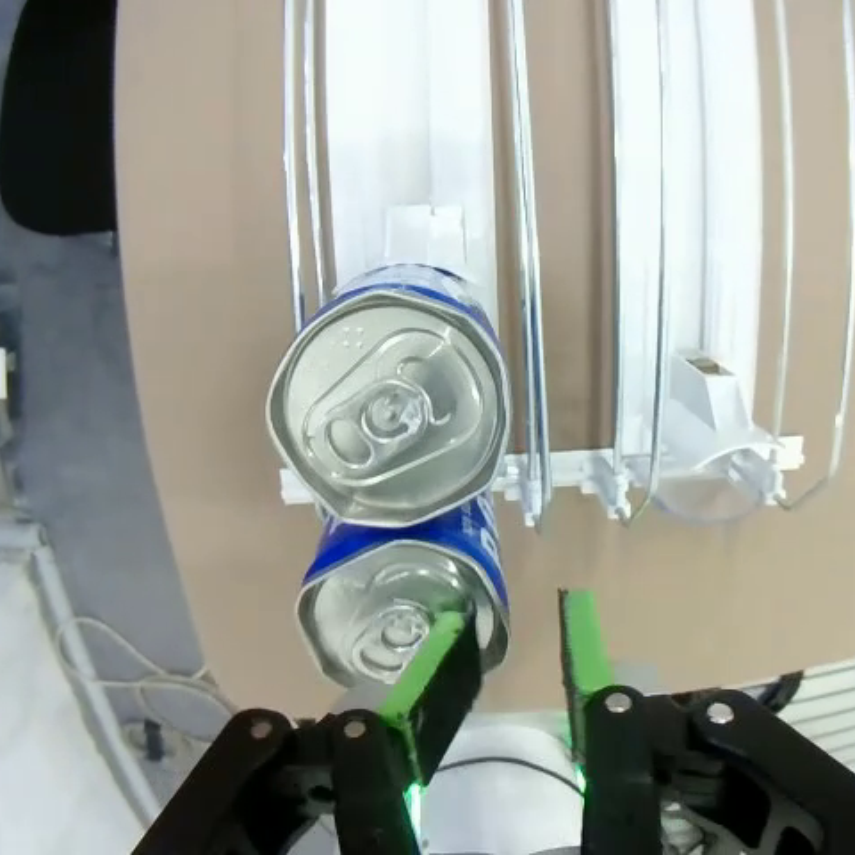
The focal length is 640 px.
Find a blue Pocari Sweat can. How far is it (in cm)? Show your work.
Pixel: (389, 396)
Opposite edges: (280, 455), (499, 345)
Size in pixels = sqrt((499 - 280)^2 + (455 - 345)^2) = 245 px
True size: about 5.2 cm
Distance = focal length * true size / size in pixels = 640 * 5.2 / 245 = 13.6 cm
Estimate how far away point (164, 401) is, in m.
0.267
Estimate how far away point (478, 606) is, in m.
0.149
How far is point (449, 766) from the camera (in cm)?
48.0
